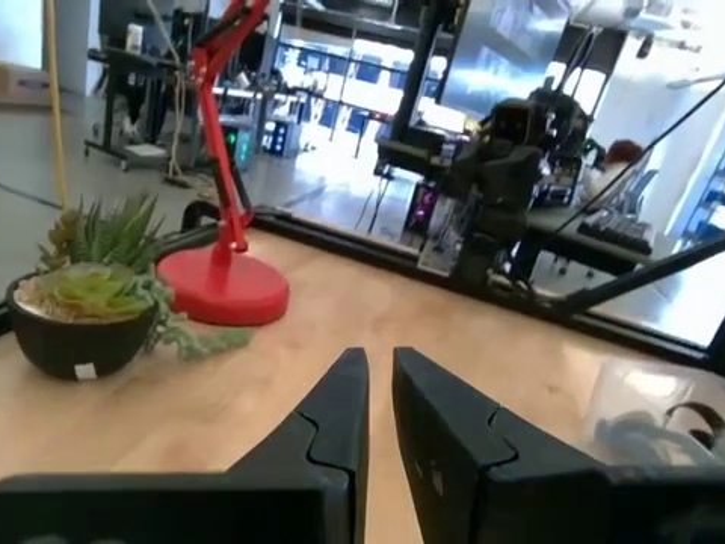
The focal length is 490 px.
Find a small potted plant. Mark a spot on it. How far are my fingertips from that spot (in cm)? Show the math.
Where the fingertips would meet: at (377, 362), depth ~ 11.0 cm
Small potted plant: at (91, 312), depth ~ 33.1 cm
Forward = object depth - fingertip depth = 33.1 - 11.0 = 22.1 cm
Right of the fingertips ~ -17.3 cm
Down from the fingertips ~ 0.5 cm
Straight-line distance = sqrt(forward**2 + right**2 + down**2) = sqrt(22.1**2 + (-17.3)**2 + 0.5**2) = 28.1 cm
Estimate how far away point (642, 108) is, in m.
4.856
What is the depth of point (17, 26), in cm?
493.4
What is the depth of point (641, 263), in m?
1.052
